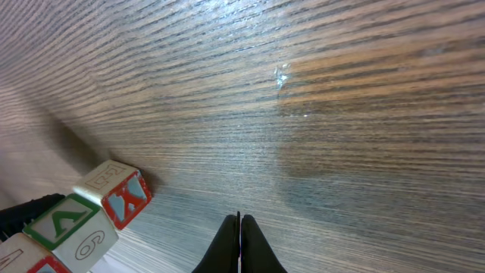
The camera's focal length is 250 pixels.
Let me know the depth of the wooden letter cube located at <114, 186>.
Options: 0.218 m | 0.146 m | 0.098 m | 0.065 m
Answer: 0.146 m
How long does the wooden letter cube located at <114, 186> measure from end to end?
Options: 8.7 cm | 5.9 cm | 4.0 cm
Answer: 4.0 cm
